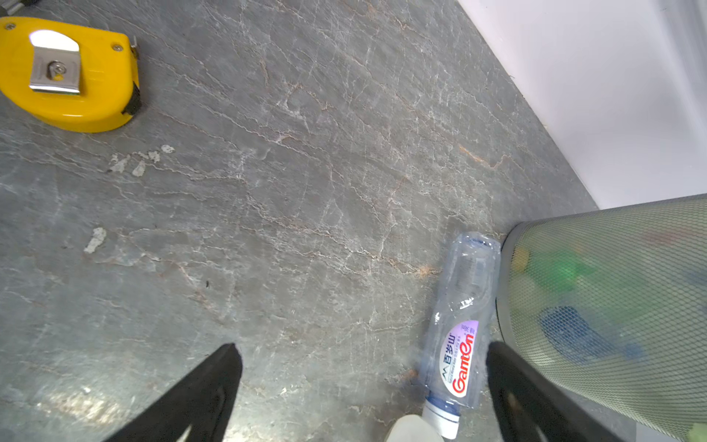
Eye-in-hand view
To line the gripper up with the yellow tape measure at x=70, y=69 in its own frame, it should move 15.8 cm left and 9.5 cm up.
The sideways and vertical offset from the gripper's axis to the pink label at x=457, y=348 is 9.4 cm right and 11.6 cm down.
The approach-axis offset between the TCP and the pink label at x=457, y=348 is 9.2 cm.
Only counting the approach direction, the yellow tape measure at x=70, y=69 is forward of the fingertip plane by 9.9 cm.
